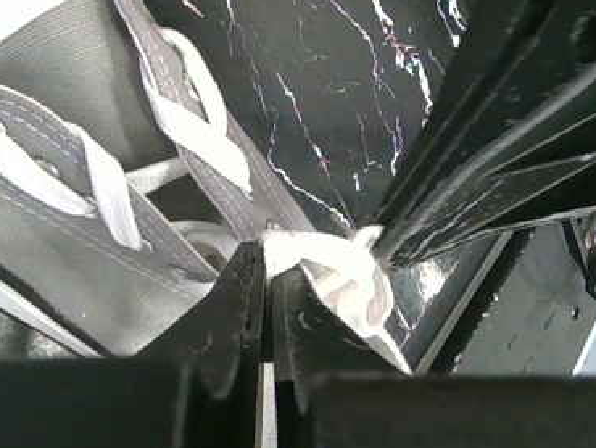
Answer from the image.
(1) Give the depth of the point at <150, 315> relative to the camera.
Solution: Approx. 0.187 meters
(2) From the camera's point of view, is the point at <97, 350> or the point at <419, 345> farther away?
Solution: The point at <419, 345>
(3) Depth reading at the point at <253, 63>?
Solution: Approx. 0.252 meters
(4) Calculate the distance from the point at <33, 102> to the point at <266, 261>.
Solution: Approx. 0.067 meters
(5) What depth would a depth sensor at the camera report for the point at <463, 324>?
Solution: Approx. 0.378 meters
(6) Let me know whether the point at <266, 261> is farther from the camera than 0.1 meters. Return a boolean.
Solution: True
